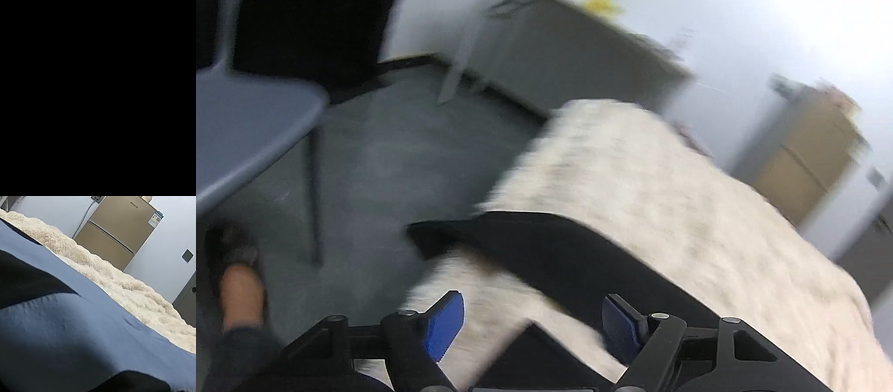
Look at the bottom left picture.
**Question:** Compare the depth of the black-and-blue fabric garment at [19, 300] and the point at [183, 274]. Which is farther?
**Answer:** the point at [183, 274]

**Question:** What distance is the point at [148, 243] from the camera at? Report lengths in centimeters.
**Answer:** 187.8 cm

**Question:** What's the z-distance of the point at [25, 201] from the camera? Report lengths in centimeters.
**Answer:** 160.8 cm

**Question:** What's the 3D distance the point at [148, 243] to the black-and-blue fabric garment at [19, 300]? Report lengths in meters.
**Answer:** 1.874 m

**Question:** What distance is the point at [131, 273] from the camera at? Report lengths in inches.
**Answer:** 74.9 in

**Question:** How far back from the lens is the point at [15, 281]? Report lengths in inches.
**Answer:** 4.7 in

